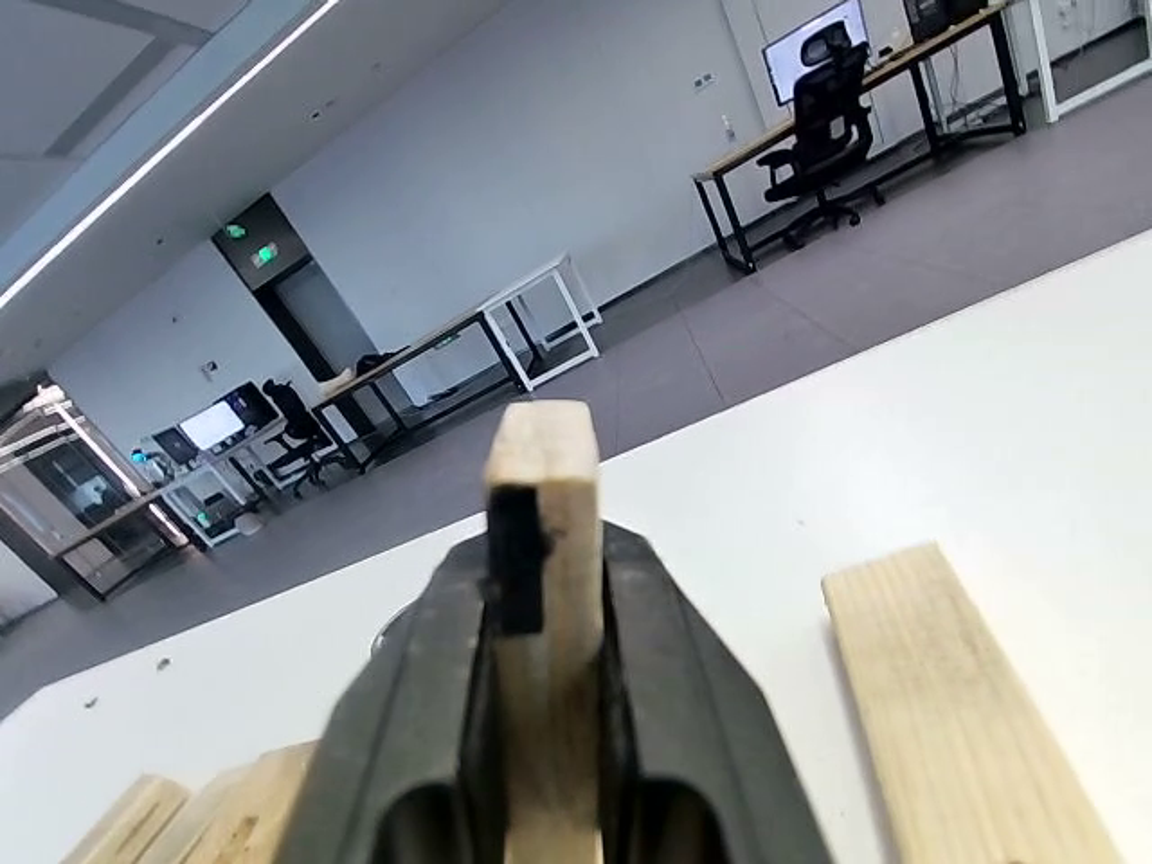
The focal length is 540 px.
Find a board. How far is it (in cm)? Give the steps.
Position in the image: (978, 782)
Endpoints: (876, 769), (1024, 692)
Apparent size = √((1024 − 876)² + (769 − 692)²) = 167 px
Real size ≈ 4.4 cm
Depth = focal length × real size ÷ apparent size = 540 × 4.4 ÷ 167 = 14.2 cm
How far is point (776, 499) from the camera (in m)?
0.306
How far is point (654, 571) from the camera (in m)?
0.076
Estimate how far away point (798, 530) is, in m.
0.279
